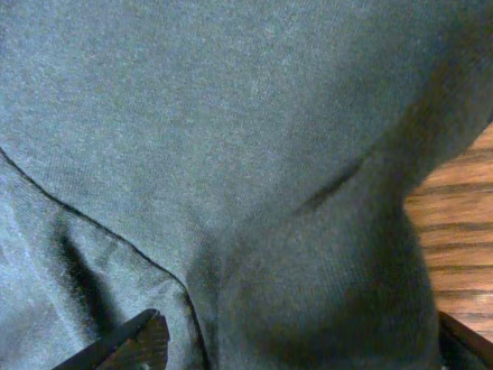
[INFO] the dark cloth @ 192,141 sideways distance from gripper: left 25 millimeters
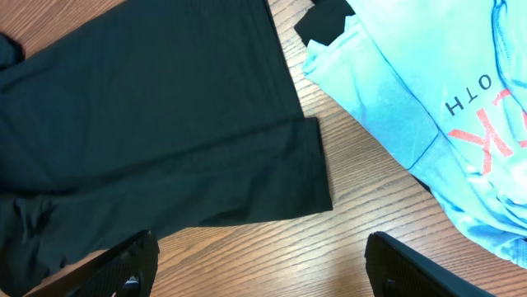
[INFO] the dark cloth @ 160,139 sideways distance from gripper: left 137 millimeters
